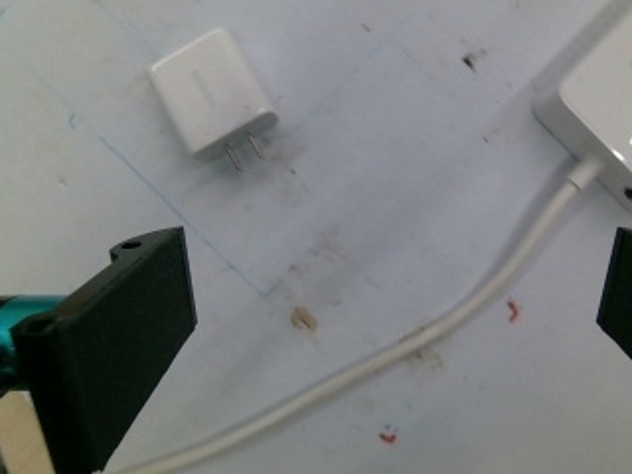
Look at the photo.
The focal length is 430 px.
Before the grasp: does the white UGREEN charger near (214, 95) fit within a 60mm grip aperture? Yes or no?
yes
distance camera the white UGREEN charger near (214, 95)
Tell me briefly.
Around 220mm.
